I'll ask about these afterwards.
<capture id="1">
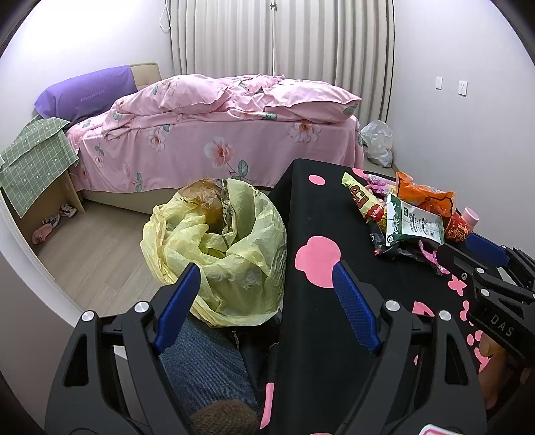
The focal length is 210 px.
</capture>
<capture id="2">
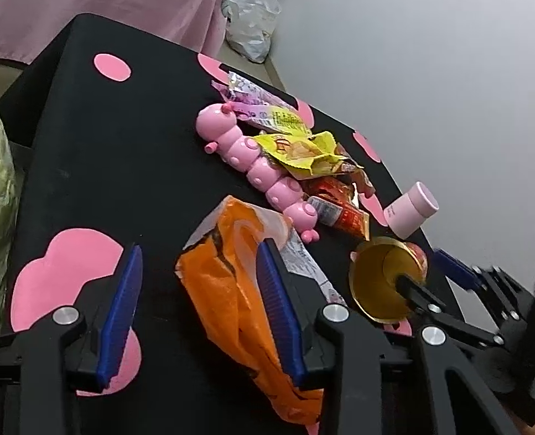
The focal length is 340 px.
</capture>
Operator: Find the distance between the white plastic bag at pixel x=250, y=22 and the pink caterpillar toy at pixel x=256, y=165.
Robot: ~175.2 centimetres
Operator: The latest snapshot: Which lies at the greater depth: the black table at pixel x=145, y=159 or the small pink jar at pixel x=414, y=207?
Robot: the small pink jar
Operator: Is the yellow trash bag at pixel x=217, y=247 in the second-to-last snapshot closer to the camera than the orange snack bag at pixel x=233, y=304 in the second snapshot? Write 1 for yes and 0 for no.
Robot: 0
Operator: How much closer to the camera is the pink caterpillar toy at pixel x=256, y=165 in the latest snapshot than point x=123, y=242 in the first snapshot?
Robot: 67.4 centimetres
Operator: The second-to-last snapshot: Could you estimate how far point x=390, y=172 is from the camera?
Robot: ~168.5 centimetres
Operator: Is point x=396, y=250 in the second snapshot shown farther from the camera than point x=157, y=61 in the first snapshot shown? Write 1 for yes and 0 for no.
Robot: 0
